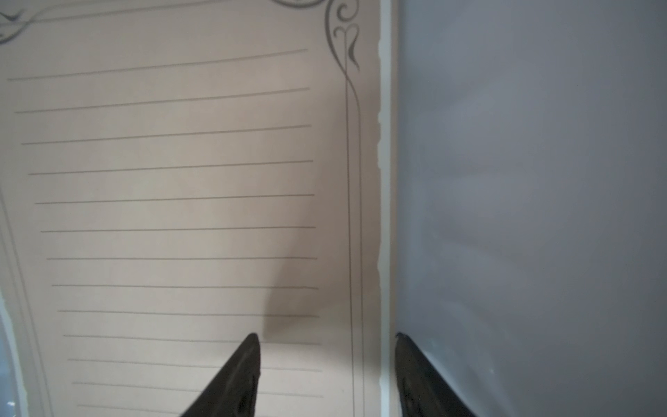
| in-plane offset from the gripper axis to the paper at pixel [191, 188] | left 5.5 cm / up 5.3 cm |
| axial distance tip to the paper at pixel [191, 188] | 2.4 cm |
